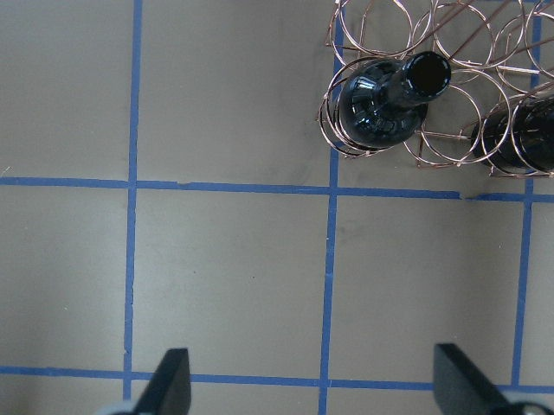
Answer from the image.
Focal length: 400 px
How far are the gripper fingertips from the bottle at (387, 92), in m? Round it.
0.19 metres.
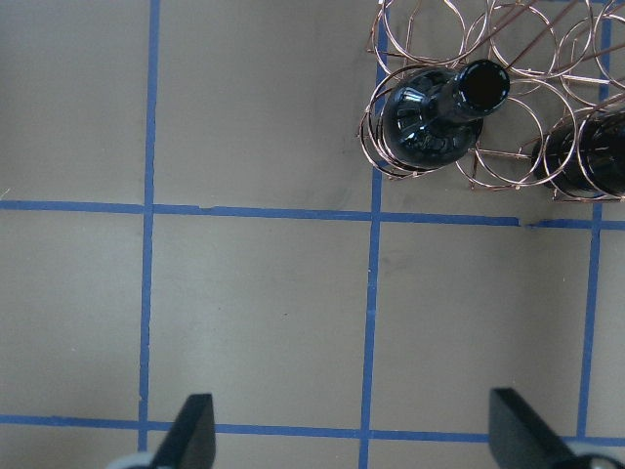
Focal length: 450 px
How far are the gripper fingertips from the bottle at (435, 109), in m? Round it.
0.20 metres.
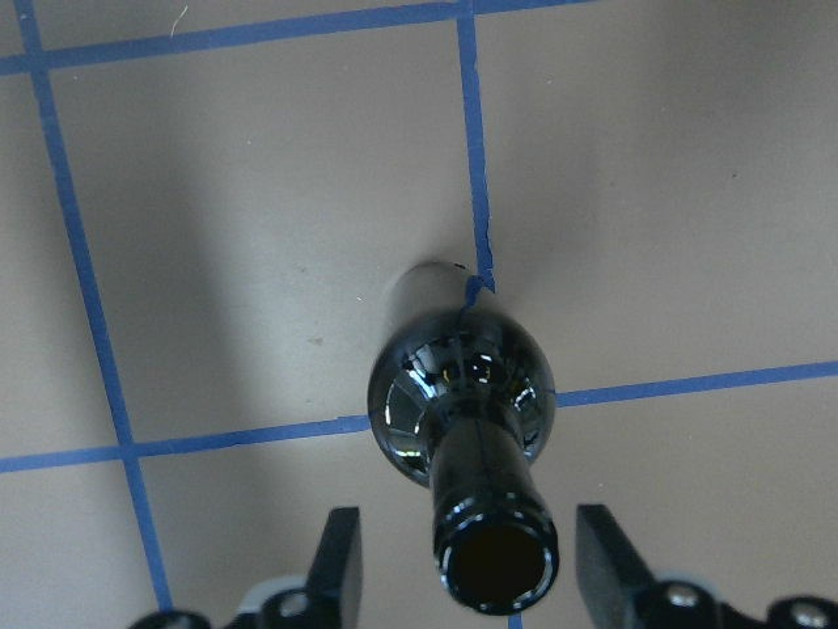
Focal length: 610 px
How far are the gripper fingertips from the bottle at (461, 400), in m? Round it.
0.05 metres.
